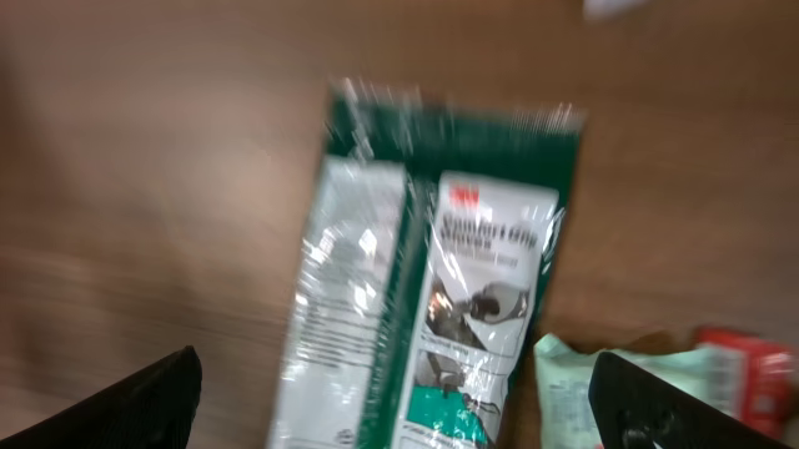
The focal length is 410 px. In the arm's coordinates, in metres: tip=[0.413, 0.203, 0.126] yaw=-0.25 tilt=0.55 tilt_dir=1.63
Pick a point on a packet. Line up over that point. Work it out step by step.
Packet: pixel (564, 367)
Spot straight below the gripper: (439, 310)
Gap right in the image ≈ 0.061 m
Gap up in the image ≈ -0.025 m
Image right, in the arm's axes = (cos(yaw), sin(yaw)) = (cos(-0.25), sin(-0.25)) = (0.969, -0.247)
Image up, in the arm's axes = (-sin(yaw), cos(yaw)) = (0.247, 0.969)
Move = gap right × image right + gap up × image up = 0.061 × (0.969, -0.247) + (-0.025) × (0.247, 0.969) = (0.053, -0.039) m
New position = tip + move = (0.413, 0.203) + (0.053, -0.039) = (0.466, 0.164) m
Distance to move = √(0.053² + (-0.039)²) = 0.066 m
Already lined up (within 0.02 m)? 0.066 ≥ 0.02, so no
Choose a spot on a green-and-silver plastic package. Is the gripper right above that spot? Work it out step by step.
Green-and-silver plastic package: pixel (442, 200)
Spot straight below the gripper: (439, 310)
Gap right in the image ≈ 0.001 m
Gap up in the image ≈ 0.060 m
Image right, in the arm's axes = (cos(yaw), sin(yaw)) = (cos(-0.25), sin(-0.25)) = (0.969, -0.247)
Image up, in the arm's axes = (-sin(yaw), cos(yaw)) = (0.247, 0.969)
Move = gap right × image right + gap up × image up = 0.001 × (0.969, -0.247) + 0.060 × (0.247, 0.969) = (0.016, 0.058) m
New position = tip + move = (0.413, 0.203) + (0.016, 0.058) = (0.429, 0.261) m
Distance to move = √(0.016² + 0.058²) = 0.060 m
Lined up (within 0.02 m)? 0.060 ≥ 0.02, so no
